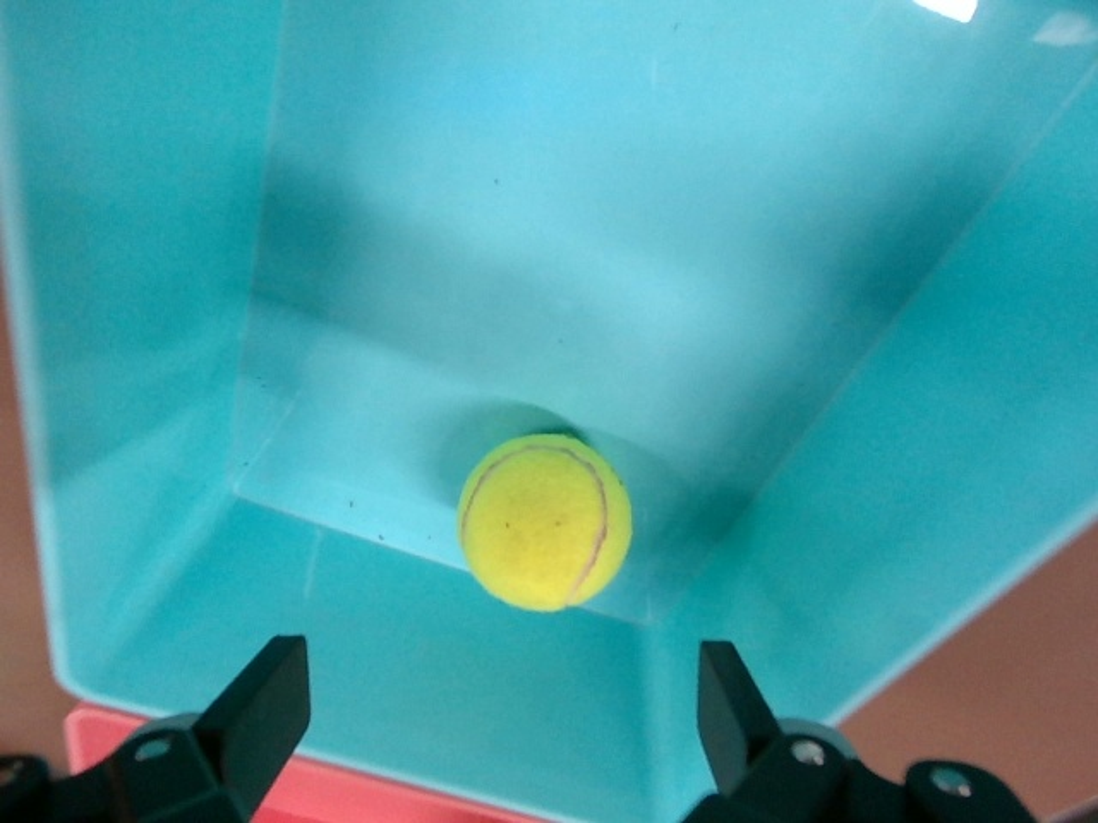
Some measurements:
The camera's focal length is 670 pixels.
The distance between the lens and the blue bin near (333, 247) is 22.1 cm.
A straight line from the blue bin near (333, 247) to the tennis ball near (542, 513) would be 11.3 cm long.
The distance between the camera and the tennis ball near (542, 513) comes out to 21.8 cm.
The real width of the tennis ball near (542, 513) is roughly 5.9 cm.
